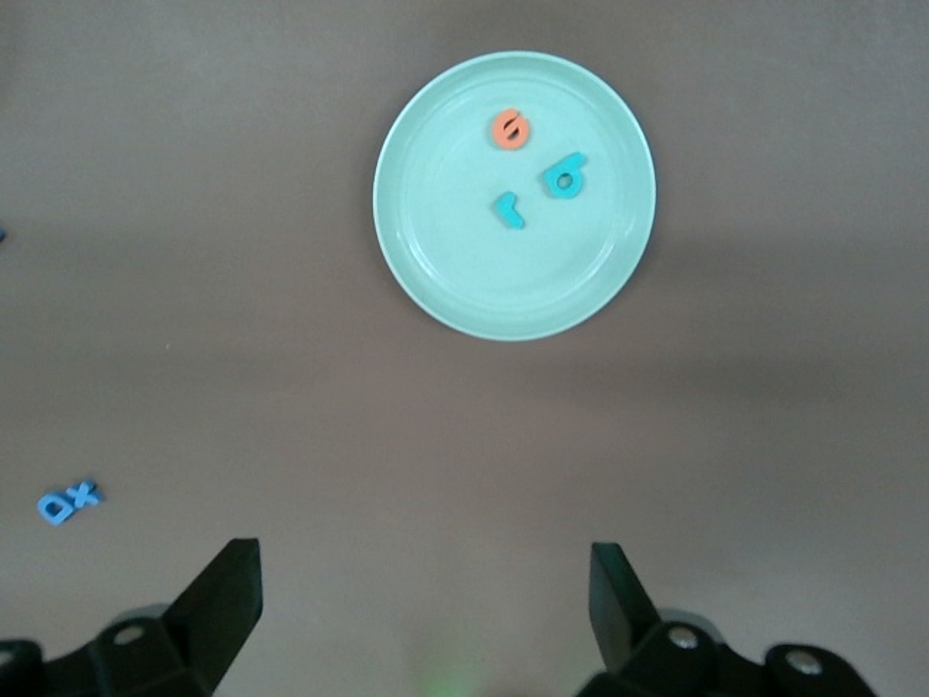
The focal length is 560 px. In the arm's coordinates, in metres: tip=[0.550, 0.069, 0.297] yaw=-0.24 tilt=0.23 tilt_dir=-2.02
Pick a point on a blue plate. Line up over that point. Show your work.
Blue plate: at (495, 276)
Spot straight below the gripper: (468, 302)
Gap right in the image ≈ 0.021 m
Gap up in the image ≈ 0.020 m
Image right, in the arm's axes = (cos(yaw), sin(yaw)) = (cos(-0.24), sin(-0.24)) = (0.971, -0.238)
Image up, in the arm's axes = (-sin(yaw), cos(yaw)) = (0.238, 0.971)
Move = gap right * image right + gap up * image up = 0.021 * (0.971, -0.238) + 0.020 * (0.238, 0.971) = (0.025, 0.014) m
Goal = tip + move = (0.550, 0.069) + (0.025, 0.014) = (0.575, 0.083) m
Length of the move = sqrt(0.025^2 + 0.014^2) = 0.029 m
Lined up already (within 0.02 m)? 0.029 >= 0.02, so no
